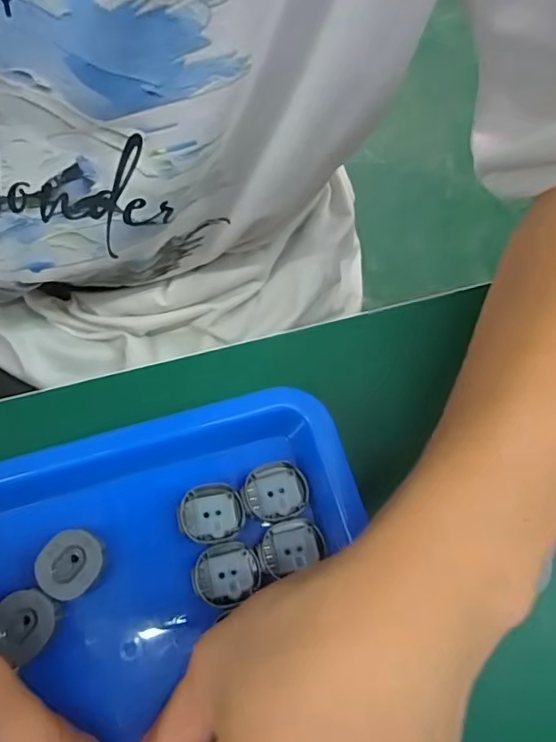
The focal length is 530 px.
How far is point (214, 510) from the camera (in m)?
0.230
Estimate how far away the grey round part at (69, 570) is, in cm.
21.8
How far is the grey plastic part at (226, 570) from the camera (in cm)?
22.3
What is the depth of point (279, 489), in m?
0.231
